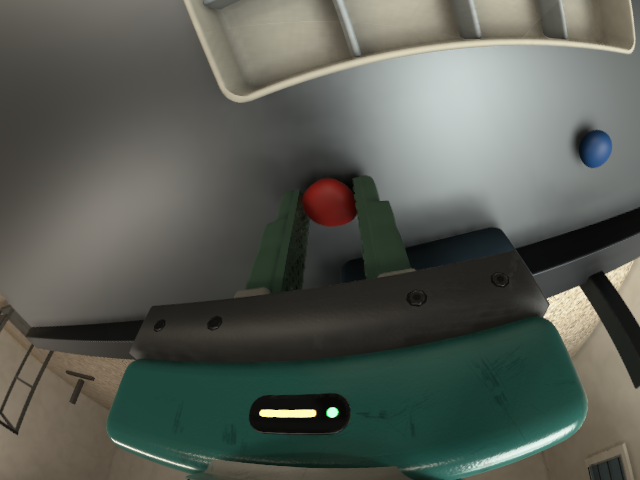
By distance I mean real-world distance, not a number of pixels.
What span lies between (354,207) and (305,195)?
2.5 centimetres

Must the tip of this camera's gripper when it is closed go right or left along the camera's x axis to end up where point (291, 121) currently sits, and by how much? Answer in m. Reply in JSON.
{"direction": "left", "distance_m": 0.020}

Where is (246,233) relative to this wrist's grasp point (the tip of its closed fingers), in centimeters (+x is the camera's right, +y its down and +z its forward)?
(-5.3, 1.8, 2.6)

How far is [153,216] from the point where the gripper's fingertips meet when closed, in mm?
123

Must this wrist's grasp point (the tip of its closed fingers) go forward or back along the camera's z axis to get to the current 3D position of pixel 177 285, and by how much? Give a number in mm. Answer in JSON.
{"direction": "forward", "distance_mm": 62}

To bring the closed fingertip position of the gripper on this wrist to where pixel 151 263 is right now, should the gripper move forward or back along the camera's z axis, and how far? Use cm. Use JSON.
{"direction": "forward", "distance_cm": 4.7}

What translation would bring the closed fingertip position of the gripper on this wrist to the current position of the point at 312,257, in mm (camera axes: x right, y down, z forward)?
(-11, 34, 37)

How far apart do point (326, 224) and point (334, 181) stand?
0.077 ft

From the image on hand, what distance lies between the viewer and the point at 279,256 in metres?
0.105

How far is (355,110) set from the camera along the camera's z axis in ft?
0.419

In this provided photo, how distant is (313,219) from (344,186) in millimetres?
24

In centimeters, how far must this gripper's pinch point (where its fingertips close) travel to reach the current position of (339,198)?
2.1

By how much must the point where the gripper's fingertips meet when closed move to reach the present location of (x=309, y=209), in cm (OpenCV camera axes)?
(-1.1, 0.7, -1.3)

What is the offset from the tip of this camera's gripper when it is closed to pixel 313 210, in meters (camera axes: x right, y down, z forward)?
(-0.009, 0.008, -0.014)

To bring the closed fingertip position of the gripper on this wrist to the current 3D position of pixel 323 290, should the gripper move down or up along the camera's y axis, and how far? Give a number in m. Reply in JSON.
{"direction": "down", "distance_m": 0.035}

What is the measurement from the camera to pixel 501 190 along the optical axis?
150 mm

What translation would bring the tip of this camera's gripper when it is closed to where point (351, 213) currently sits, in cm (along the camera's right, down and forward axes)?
(1.0, 0.9, -1.5)

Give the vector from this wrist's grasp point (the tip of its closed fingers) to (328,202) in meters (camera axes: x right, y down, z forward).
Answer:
(-0.002, 0.005, -0.019)

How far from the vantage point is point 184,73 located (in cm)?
11.4

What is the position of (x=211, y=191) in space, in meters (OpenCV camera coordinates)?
(-0.066, -0.029, 0.158)
